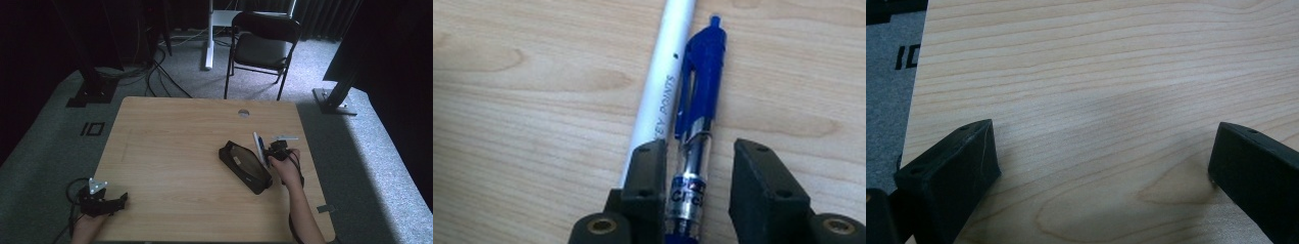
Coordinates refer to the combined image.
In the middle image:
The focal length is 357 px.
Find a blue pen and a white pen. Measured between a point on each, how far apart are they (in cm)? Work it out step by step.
Blue pen: at (691, 159), depth ≈ 12.1 cm
White pen: at (667, 66), depth ≈ 13.7 cm
Gap in the image plane ≈ 3.7 cm
Depth gap = 13.7 - 12.1 = 1.6 cm
Straight-line distance = √(gap in the image plane² + depth gap²) = √(3.7² + 1.6²) = 4.0 cm
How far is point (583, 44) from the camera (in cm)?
15.9
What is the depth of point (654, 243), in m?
0.076
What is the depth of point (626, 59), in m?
0.154
